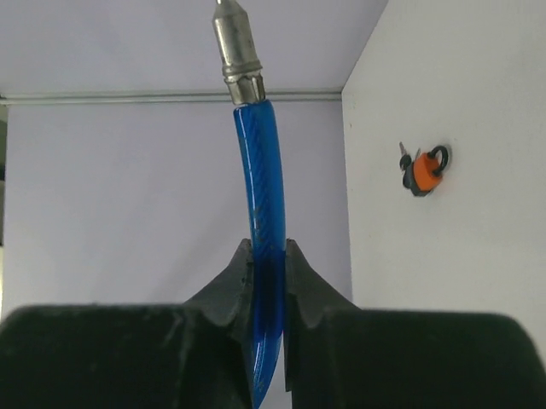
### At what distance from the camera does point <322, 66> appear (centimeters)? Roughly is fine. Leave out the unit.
82

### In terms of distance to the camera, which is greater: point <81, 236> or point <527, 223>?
point <81, 236>

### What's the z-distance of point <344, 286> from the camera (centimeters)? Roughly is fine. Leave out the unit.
90

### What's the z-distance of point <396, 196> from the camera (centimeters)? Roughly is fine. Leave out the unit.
54

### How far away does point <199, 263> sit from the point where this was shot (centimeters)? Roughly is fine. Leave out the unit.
89

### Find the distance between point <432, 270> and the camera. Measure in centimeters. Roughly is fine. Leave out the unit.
43

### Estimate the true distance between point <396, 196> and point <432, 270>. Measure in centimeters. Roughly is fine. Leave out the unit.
15

